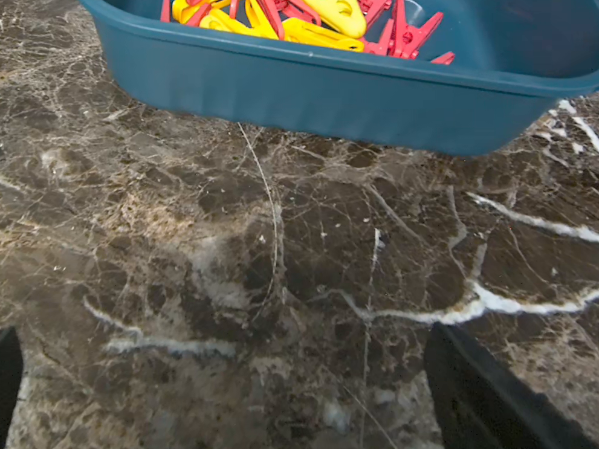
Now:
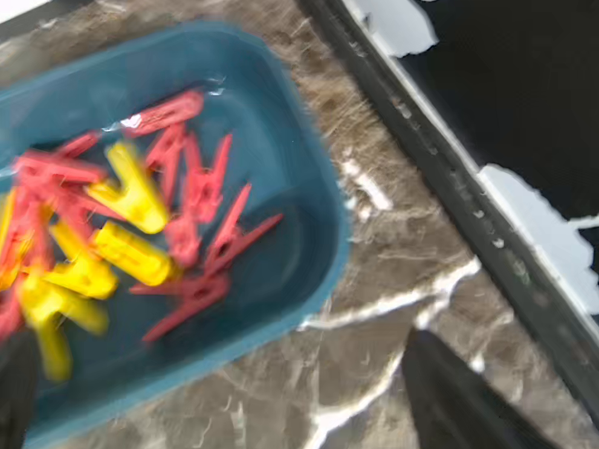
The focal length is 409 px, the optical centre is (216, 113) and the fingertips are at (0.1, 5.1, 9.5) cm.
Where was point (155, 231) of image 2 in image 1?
[351, 33]
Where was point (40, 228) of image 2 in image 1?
out of view
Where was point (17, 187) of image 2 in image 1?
out of view
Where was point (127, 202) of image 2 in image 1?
[332, 1]
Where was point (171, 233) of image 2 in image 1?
[363, 46]
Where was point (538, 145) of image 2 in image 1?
out of view
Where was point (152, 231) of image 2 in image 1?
[347, 32]
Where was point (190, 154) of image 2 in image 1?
[396, 11]
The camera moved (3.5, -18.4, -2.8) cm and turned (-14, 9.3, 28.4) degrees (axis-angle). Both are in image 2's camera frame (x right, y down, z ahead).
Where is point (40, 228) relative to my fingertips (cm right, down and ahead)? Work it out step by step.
Match in image 1: out of view, so can't triangulate
Depth by eye ≈ 25.9 cm
Right of the camera ≈ -11.2 cm
Down from the camera ≈ 6.8 cm
Offset = (right, down, depth) − fingertips = (-11.2, 6.8, 25.9) − (0.1, 5.1, 9.5) = (-11.3, 1.7, 16.4) cm
Between the fingers? no
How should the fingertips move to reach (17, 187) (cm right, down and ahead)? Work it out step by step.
Match in image 1: out of view, so can't triangulate
Depth by eye ≈ 26.2 cm
Right of the camera ≈ -12.8 cm
Down from the camera ≈ 4.4 cm
Offset = (right, down, depth) − fingertips = (-12.8, 4.4, 26.2) − (0.1, 5.1, 9.5) = (-12.9, -0.7, 16.7) cm
Between the fingers? no
